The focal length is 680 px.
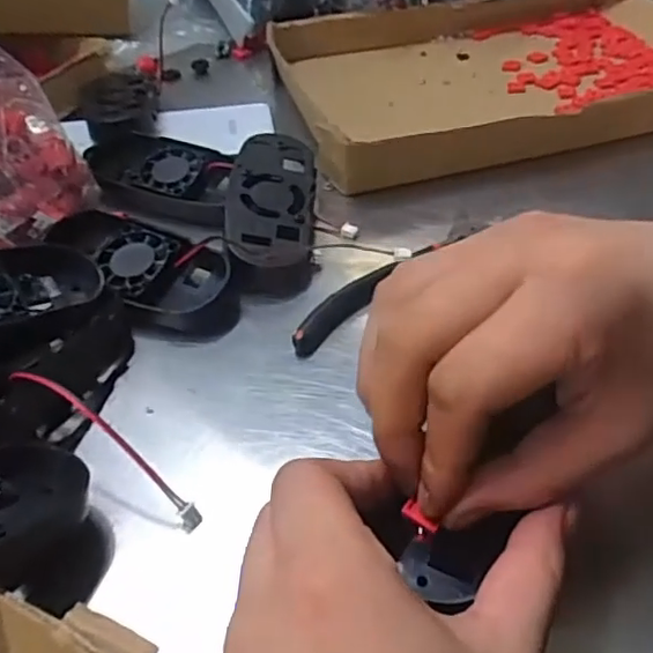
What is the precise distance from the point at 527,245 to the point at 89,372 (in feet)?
0.741

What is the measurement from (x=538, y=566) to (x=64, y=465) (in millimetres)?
184

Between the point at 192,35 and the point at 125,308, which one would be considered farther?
the point at 192,35

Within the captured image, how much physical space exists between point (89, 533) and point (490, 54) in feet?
1.654

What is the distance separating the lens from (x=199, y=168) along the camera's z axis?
436 millimetres

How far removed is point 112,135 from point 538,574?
0.393 metres

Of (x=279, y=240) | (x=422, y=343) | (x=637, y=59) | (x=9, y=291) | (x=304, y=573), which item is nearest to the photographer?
(x=304, y=573)

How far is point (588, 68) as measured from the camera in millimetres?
547

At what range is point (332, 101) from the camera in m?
0.552

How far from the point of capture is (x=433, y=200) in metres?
0.425

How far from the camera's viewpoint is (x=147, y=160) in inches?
17.56

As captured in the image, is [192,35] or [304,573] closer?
[304,573]

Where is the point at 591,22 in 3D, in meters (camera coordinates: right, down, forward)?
(0.239, -0.270, 0.613)

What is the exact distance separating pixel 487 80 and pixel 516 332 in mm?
433

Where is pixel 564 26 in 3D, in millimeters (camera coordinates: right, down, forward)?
(215, -266, 612)

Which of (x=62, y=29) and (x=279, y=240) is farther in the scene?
(x=62, y=29)

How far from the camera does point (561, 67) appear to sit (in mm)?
552

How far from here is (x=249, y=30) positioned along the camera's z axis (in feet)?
2.003

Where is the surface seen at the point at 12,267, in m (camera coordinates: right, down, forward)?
(-0.147, -0.026, 0.330)

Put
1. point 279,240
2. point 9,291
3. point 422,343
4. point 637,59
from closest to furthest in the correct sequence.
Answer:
1. point 422,343
2. point 9,291
3. point 279,240
4. point 637,59

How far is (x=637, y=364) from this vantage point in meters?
0.185

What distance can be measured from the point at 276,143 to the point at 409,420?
10.57 inches

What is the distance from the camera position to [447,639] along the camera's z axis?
0.152 m
